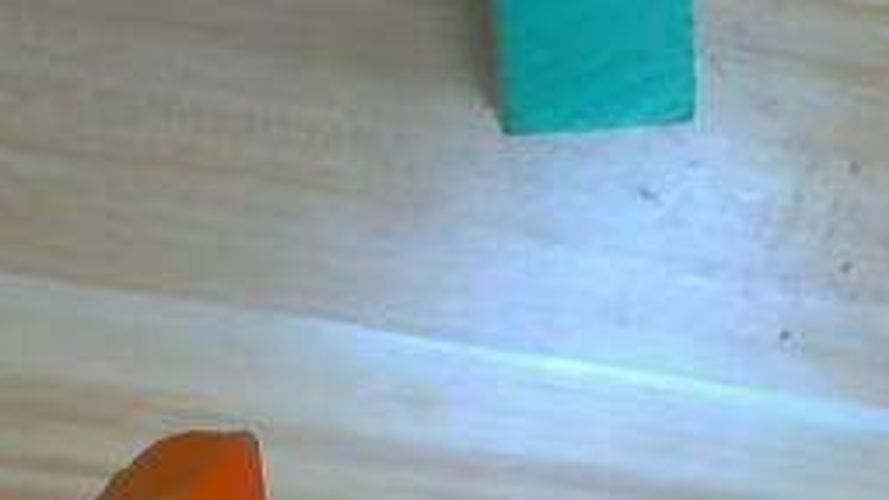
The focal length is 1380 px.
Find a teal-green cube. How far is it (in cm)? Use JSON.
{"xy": [593, 1], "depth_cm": 27.9}
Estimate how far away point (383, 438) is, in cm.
34.5
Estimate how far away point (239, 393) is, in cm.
33.7
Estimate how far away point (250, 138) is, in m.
0.319
